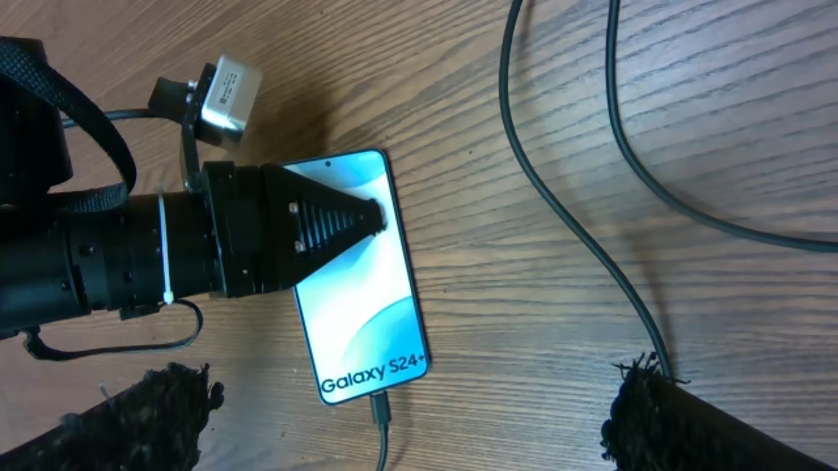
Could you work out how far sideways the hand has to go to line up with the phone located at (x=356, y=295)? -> Left: 3.9 centimeters
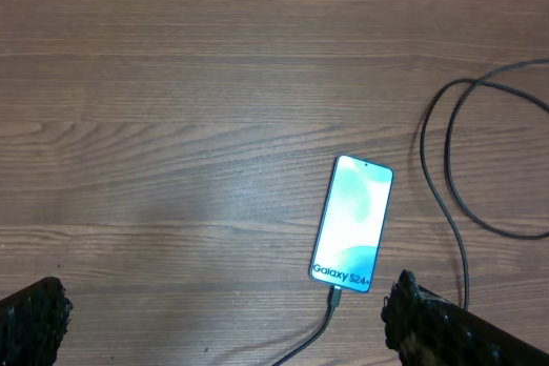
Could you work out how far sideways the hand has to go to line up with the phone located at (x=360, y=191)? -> Right: 15.7 centimeters
